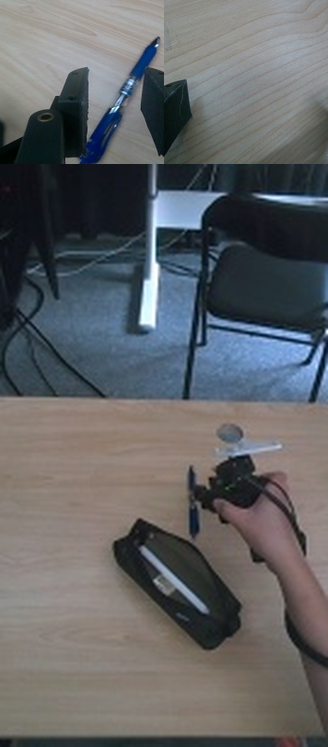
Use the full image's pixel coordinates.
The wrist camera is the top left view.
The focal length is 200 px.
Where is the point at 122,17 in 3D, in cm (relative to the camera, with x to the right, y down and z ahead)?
(4.7, -7.5, 23.0)

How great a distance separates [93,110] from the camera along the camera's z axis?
0.604 ft

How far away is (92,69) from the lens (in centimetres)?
20.4

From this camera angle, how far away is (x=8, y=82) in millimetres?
215

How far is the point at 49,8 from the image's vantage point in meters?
0.256

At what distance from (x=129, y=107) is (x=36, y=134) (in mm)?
128

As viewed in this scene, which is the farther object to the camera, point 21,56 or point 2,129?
point 21,56

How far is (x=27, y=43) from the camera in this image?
9.26 inches

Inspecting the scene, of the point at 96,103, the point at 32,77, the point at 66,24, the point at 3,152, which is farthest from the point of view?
the point at 66,24

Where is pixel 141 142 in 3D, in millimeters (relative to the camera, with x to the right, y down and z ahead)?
(49, 49, 164)

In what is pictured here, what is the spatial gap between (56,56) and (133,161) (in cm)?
12.8

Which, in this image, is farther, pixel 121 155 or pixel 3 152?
pixel 121 155

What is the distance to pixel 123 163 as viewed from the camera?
0.160 m

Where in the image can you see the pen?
[141, 63]

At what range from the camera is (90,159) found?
0.523ft

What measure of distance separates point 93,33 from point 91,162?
0.135m

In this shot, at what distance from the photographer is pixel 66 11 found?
0.249 metres
